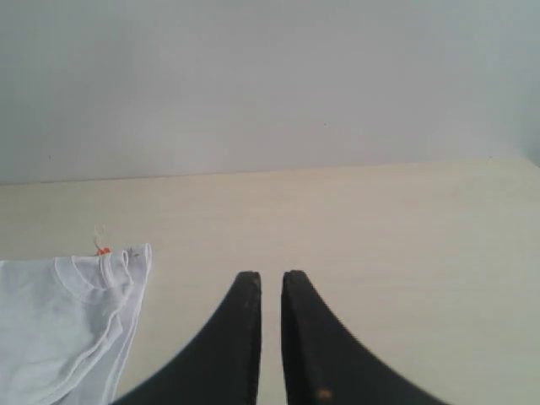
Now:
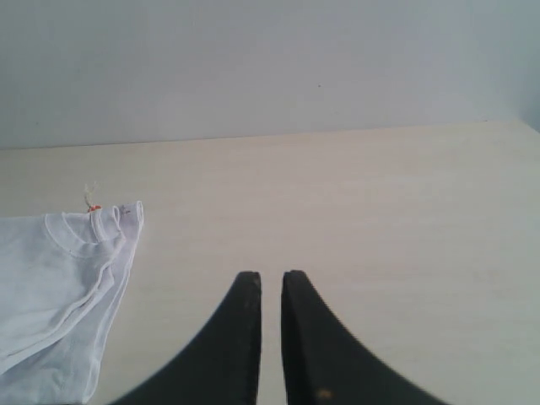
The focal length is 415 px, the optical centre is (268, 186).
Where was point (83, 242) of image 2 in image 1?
[92, 287]
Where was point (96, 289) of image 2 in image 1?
[105, 338]
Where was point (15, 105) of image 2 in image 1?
[27, 144]
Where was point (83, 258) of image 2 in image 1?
[92, 305]
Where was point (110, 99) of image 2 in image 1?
[120, 138]
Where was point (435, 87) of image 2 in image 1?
[438, 126]
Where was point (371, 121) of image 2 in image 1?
[375, 158]
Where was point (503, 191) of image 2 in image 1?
[507, 234]
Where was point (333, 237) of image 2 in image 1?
[339, 282]
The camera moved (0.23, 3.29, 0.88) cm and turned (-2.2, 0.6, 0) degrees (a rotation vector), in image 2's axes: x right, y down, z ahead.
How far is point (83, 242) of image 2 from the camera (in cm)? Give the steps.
Match in image 1: (92, 287)
Lens distortion: small
With the camera's turn undone = (92, 287) rotated by (2.2, -0.6, 0) degrees = (88, 271)
Disparity in y = 271 - 242 = 29 px
Pixels from centre = 271 - 186 = 85 px
Depth = (focal length * move down - pixels from centre * move ahead) / disparity = (415 * 3.29 - 85 * 0.88) / 29 = (1365.35 - 74.8) / 29 = 1290.55 / 29 = 44.5 cm
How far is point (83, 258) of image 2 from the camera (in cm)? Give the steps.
Match in image 1: (92, 305)
Lens distortion: small
With the camera's turn undone = (92, 305) rotated by (2.2, -0.6, 0) degrees = (89, 288)
Disparity in y = 288 - 258 = 30 px
Pixels from centre = 288 - 186 = 102 px
Depth = (focal length * move down - pixels from centre * move ahead) / disparity = (415 * 3.29 - 102 * 0.88) / 30 = (1365.35 - 89.76) / 30 = 1275.59 / 30 = 42.5 cm
